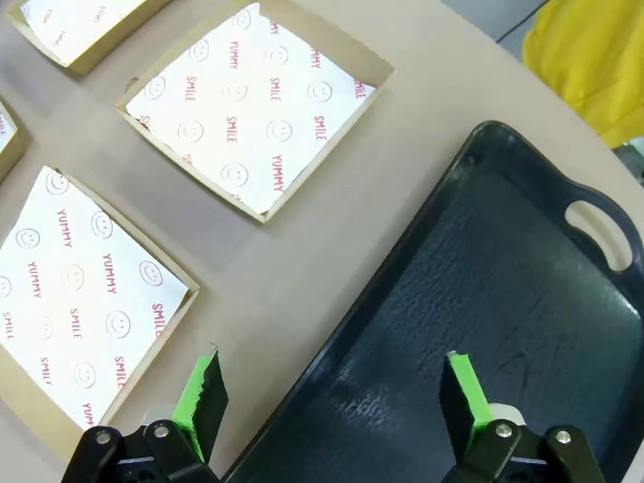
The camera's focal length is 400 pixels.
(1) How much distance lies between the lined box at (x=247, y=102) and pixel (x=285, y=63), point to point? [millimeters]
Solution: Around 44mm
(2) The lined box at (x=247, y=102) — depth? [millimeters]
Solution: Around 269mm
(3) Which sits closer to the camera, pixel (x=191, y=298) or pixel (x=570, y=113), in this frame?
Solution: Pixel (x=191, y=298)
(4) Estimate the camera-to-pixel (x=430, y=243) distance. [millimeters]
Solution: Around 263mm
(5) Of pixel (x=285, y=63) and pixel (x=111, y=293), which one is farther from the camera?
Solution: Pixel (x=285, y=63)
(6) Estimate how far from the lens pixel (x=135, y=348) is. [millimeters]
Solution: Around 232mm
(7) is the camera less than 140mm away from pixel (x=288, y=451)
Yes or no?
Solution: No
